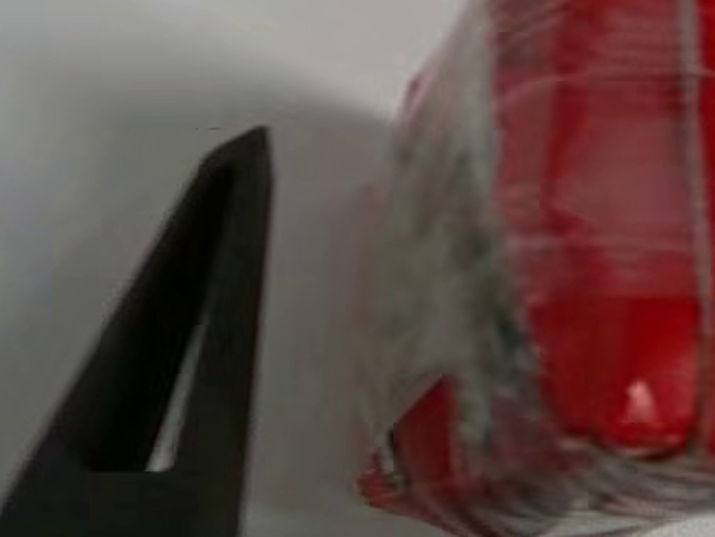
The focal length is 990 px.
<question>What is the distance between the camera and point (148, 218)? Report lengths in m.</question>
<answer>0.145</answer>
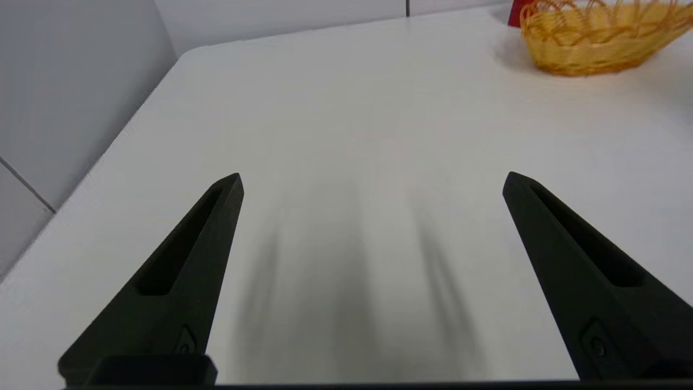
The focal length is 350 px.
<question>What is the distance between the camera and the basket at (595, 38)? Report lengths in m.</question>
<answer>0.338</answer>
